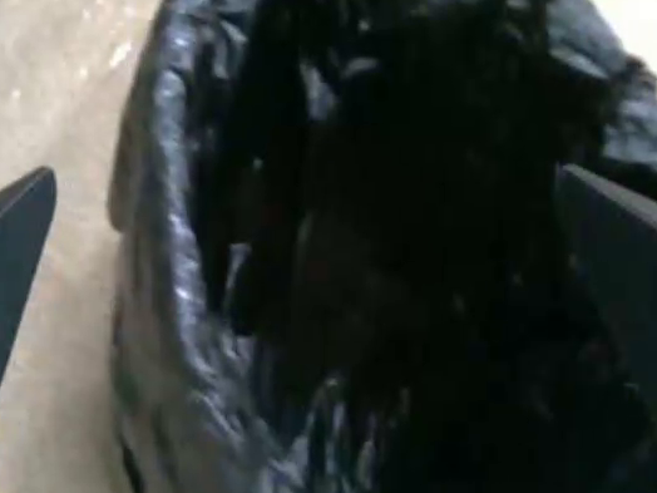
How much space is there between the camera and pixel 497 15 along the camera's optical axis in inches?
12.03

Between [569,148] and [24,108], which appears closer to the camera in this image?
[569,148]

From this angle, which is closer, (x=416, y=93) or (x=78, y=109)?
(x=416, y=93)

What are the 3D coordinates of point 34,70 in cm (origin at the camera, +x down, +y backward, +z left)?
(-10.3, -45.1, 23.1)

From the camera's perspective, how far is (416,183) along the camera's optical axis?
0.361 meters

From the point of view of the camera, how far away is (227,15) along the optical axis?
8.60 inches

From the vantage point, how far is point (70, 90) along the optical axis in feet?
1.512

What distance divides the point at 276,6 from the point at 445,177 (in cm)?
13.8

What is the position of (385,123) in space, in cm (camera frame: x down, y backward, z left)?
(-5.2, -34.3, -3.0)

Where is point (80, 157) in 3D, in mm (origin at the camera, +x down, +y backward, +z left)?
(-51, -448, 190)

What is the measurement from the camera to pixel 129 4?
512 millimetres

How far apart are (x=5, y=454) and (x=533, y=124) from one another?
33.7 centimetres

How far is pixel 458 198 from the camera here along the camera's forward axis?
35.6 cm

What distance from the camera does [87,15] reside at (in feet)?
1.602

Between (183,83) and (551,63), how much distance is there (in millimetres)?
192

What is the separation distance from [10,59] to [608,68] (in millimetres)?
406

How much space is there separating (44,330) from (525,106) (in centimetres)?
31.6

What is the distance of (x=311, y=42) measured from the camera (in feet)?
0.975

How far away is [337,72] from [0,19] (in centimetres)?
30.2

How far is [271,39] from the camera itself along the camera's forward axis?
270 mm
